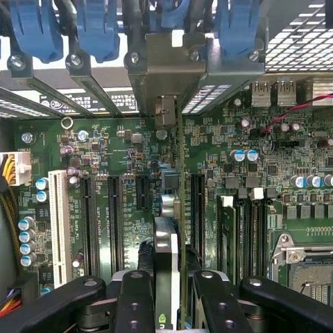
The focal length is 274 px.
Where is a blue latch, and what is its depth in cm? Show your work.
Position in the image: (98, 24)
Opposite edges: (77, 32), (117, 29)
Span in pixels = √((117 - 77)² + (32 - 29)²) = 40 px
Real span ≈ 1.2 cm
Depth = focal length × real span / span in pixels = 274 × 1.2 / 40 = 8.2 cm
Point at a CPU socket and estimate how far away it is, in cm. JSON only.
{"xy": [320, 277], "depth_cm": 20.8}
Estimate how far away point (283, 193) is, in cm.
20.5
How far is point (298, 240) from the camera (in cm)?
20.7
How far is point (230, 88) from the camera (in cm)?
11.5
